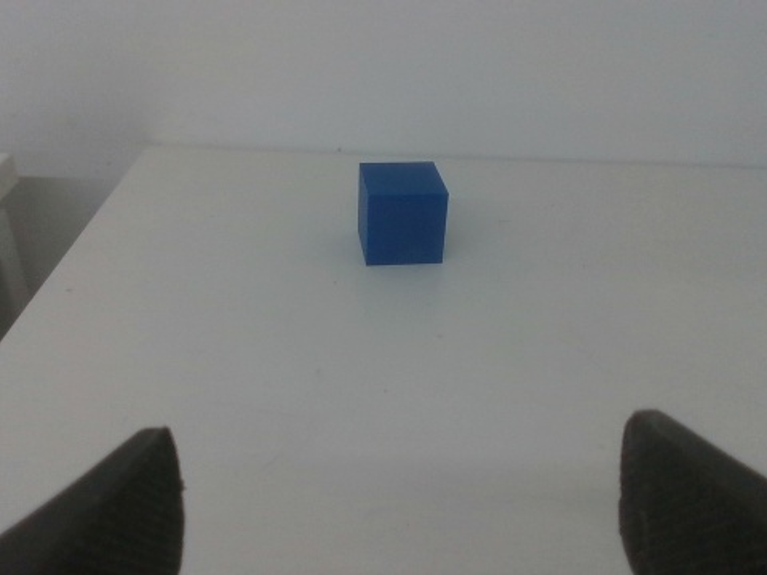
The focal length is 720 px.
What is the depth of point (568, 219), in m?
0.54
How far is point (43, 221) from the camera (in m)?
0.68
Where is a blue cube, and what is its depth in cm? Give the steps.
Pixel: (403, 192)
Edges: (403, 163), (403, 262)
Size in the image = 262 - 163 = 99 px
True size ≈ 6.6 cm
Distance from the camera = focal length × true size / size in the image = 720 × 6.6 / 99 = 48.0 cm
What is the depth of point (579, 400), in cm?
36.8
